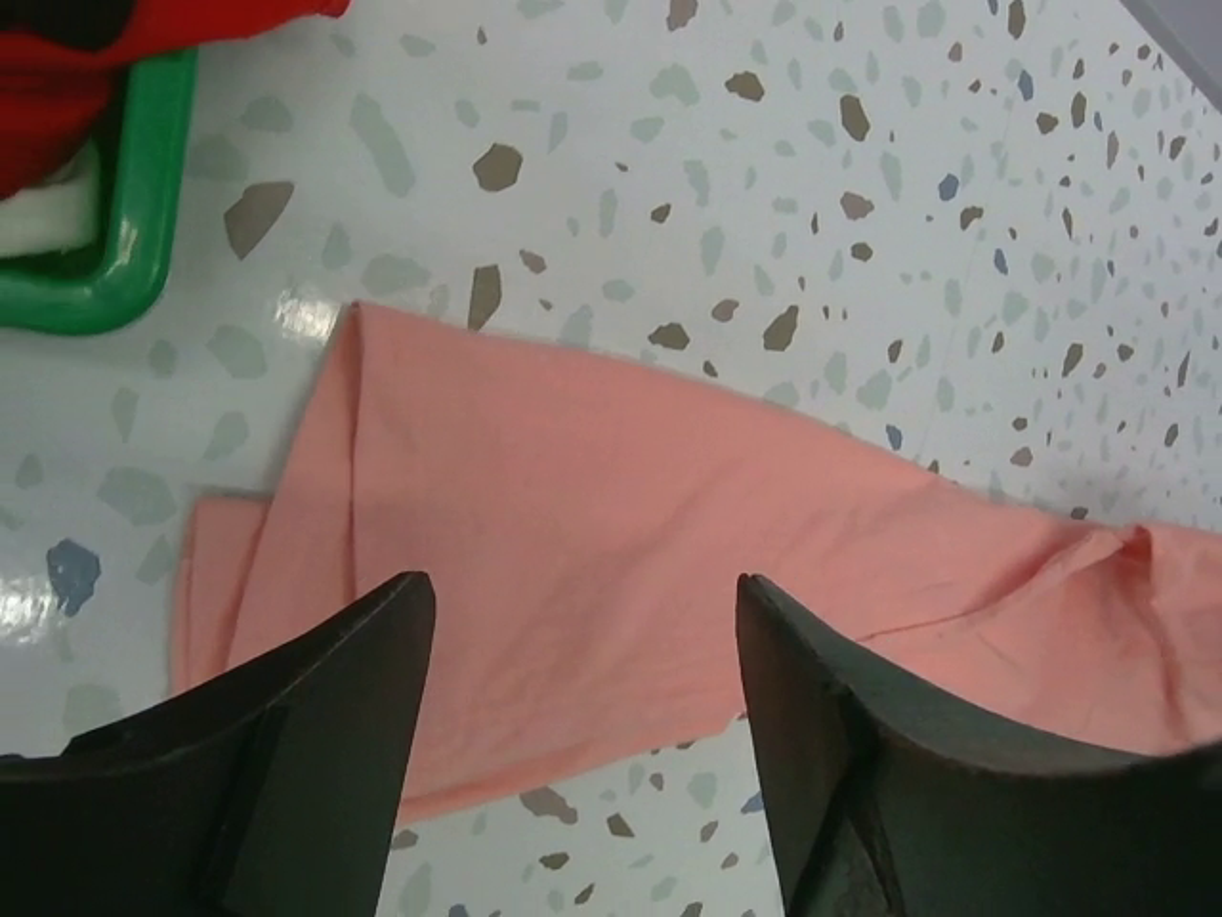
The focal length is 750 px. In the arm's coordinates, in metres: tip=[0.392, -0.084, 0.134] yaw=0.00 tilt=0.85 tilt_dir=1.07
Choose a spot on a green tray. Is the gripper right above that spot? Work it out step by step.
Green tray: pixel (100, 287)
Where the gripper would land: (422, 495)
Offset right in the picture: about -0.082 m
Offset up in the picture: about 0.060 m
Picture right, in the arm's axes = (cos(yaw), sin(yaw)) = (cos(0.00), sin(0.00)) = (1.000, 0.000)
Picture up, in the arm's axes = (-sin(yaw), cos(yaw)) = (0.000, 1.000)
Move = offset right * picture right + offset up * picture up = -0.082 * (1.000, 0.000) + 0.060 * (0.000, 1.000) = (-0.082, 0.060) m
New position = tip + move = (0.392, -0.084) + (-0.082, 0.060) = (0.310, -0.024) m
Length of the move = sqrt((-0.082)^2 + 0.060^2) = 0.102 m
Lined up (within 0.02 m)? 0.102 >= 0.02, so no
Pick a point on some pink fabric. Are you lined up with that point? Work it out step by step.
Pink fabric: pixel (583, 501)
Where the gripper would land: (422, 495)
Offset right in the picture: about 0.062 m
Offset up in the picture: about -0.007 m
Picture right, in the arm's axes = (cos(yaw), sin(yaw)) = (cos(0.00), sin(0.00)) = (1.000, 0.000)
Picture up, in the arm's axes = (-sin(yaw), cos(yaw)) = (0.000, 1.000)
Move = offset right * picture right + offset up * picture up = 0.062 * (1.000, 0.000) + (-0.007) * (0.000, 1.000) = (0.062, -0.007) m
New position = tip + move = (0.392, -0.084) + (0.062, -0.007) = (0.454, -0.091) m
Length of the move = sqrt(0.062^2 + (-0.007)^2) = 0.062 m
Lined up (within 0.02 m)? 0.062 >= 0.02, so no
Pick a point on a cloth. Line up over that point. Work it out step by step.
Cloth: pixel (58, 86)
Where the gripper would land: (422, 495)
Offset right in the picture: about -0.087 m
Offset up in the picture: about 0.103 m
Picture right, in the arm's axes = (cos(yaw), sin(yaw)) = (cos(0.00), sin(0.00)) = (1.000, 0.000)
Picture up, in the arm's axes = (-sin(yaw), cos(yaw)) = (0.000, 1.000)
Move = offset right * picture right + offset up * picture up = -0.087 * (1.000, 0.000) + 0.103 * (0.000, 1.000) = (-0.087, 0.103) m
New position = tip + move = (0.392, -0.084) + (-0.087, 0.103) = (0.305, 0.019) m
Length of the move = sqrt((-0.087)^2 + 0.103^2) = 0.135 m
Lined up already (within 0.02 m)? 0.135 >= 0.02, so no
